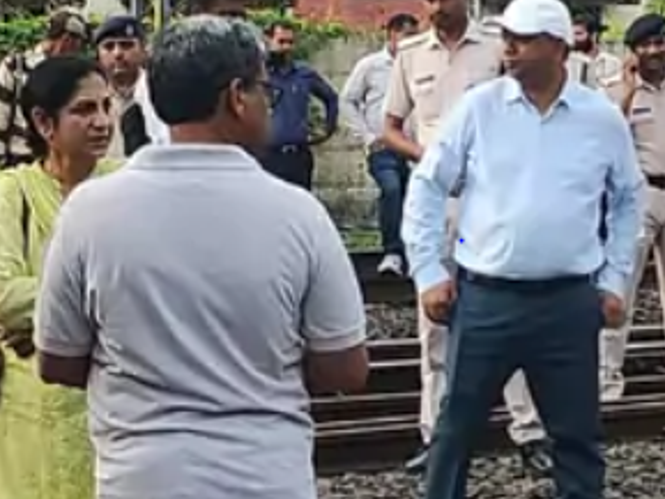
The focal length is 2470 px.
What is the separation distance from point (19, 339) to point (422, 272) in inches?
102

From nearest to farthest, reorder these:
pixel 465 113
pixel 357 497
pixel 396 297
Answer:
pixel 465 113 → pixel 357 497 → pixel 396 297

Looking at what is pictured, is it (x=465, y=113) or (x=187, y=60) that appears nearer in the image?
(x=187, y=60)

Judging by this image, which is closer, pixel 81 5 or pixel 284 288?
pixel 284 288

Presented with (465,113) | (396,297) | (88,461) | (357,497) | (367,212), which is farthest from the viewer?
(367,212)

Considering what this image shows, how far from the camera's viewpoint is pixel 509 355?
316 inches

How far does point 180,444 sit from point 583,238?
3.42m

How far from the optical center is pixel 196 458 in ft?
15.9

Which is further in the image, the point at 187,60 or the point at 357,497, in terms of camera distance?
the point at 357,497

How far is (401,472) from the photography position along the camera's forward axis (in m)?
10.7

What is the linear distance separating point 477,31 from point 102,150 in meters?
4.52

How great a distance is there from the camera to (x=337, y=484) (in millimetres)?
10392

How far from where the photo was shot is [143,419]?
487 centimetres

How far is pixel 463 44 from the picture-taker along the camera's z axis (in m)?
10.3

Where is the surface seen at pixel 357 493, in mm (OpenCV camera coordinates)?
(105, 1001, 10169)

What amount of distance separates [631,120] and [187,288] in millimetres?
7521

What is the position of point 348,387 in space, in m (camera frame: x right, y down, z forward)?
(0.03, 0.28, 5.05)

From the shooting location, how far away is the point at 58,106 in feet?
19.7

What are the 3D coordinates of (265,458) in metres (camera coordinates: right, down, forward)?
(-0.13, 0.41, 4.89)

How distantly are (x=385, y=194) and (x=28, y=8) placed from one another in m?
11.3

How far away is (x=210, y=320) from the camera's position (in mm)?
4815

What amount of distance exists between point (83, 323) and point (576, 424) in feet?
11.3

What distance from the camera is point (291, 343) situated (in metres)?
4.91
